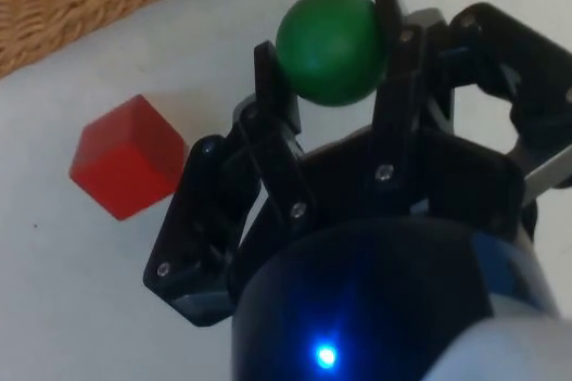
If the image were rotated by four quarter turns, would the red cube at pixel [128, 163] sit on the right or left?
left
If the camera had to dodge the red cube at pixel [128, 163], which way should it dodge, left or right?
right
